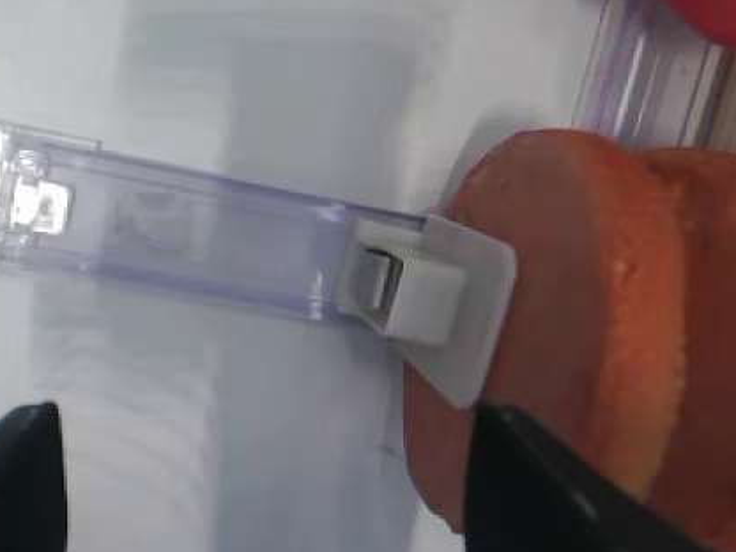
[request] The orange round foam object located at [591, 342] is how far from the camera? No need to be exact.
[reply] 15 centimetres
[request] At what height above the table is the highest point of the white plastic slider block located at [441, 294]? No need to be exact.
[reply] 6 centimetres
